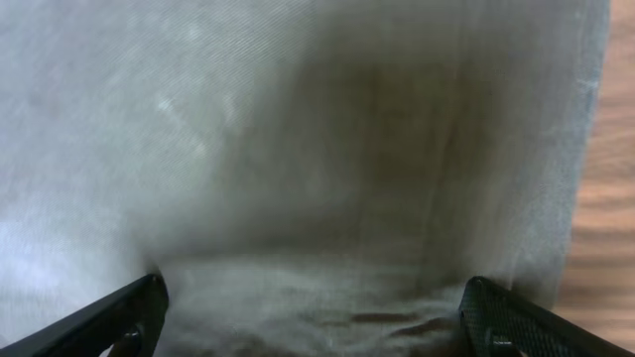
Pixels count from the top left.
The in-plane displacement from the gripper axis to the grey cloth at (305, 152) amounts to 0.3 centimetres to the left and 4.0 centimetres up.
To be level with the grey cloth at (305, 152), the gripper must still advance 1.2 centimetres.
